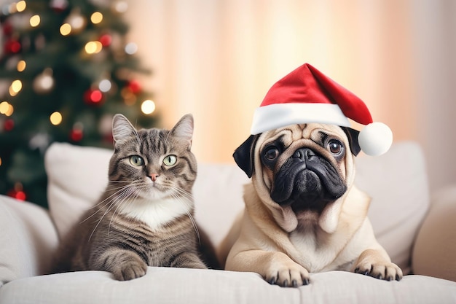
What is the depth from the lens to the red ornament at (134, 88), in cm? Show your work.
Edges: (129, 81), (139, 92)
Physical span across the view ~ 10.5 cm
Apparent span = sqrt((139 - 129)**2 + (92 - 81)**2) = 15 px
Focal length ~ 430 px
Depth = focal length * physical span / apparent span = 430 * 10.5 / 15 = 301.0 cm
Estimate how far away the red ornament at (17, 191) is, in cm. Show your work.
Edges: (18, 182), (18, 200)
Physical span across the view ~ 12.1 cm
Apparent span = 200 - 182 = 18 px
Depth = focal length * physical span / apparent span = 430 * 12.1 / 18 = 289.1 cm
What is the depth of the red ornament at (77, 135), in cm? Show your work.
Edges: (76, 128), (76, 141)
Physical span across the view ~ 8.7 cm
Apparent span = 141 - 128 = 13 px
Depth = focal length * physical span / apparent span = 430 * 8.7 / 13 = 287.8 cm
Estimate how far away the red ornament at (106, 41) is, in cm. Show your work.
Edges: (99, 40), (111, 40)
Physical span across the view ~ 8.7 cm
Apparent span = 111 - 99 = 12 px
Depth = focal length * physical span / apparent span = 430 * 8.7 / 12 = 311.7 cm
